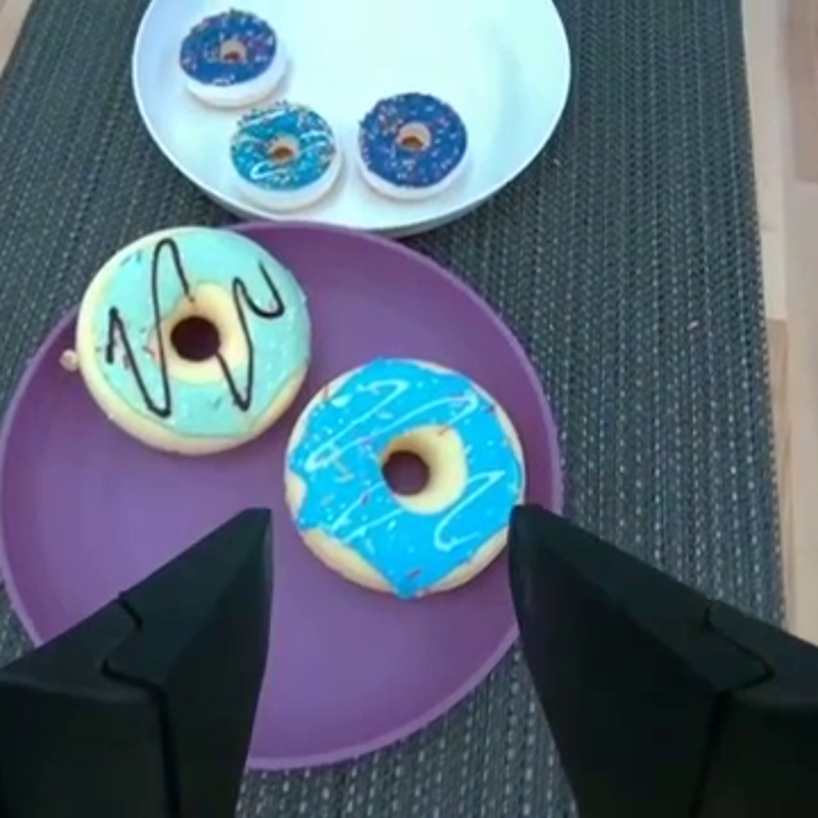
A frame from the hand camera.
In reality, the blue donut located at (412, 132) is 46 millimeters wide.
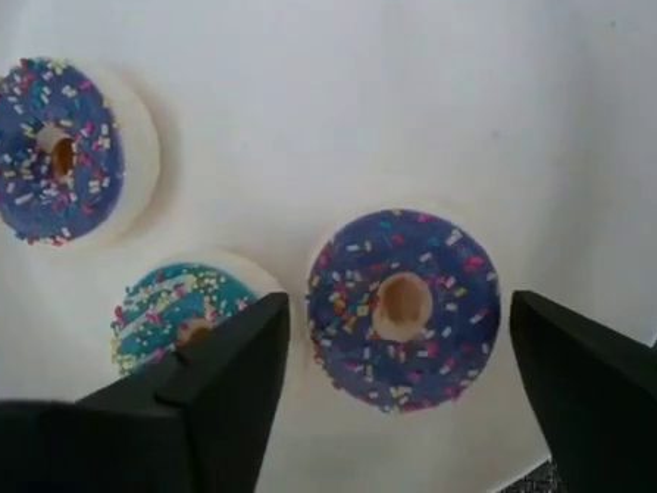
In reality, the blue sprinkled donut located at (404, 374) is 43 millimeters wide.
